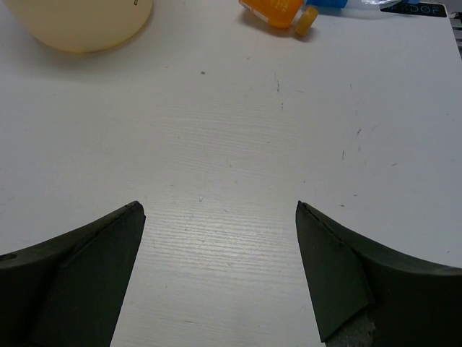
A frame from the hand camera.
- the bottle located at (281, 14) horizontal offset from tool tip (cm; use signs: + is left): -8
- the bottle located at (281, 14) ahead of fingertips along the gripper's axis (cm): 37
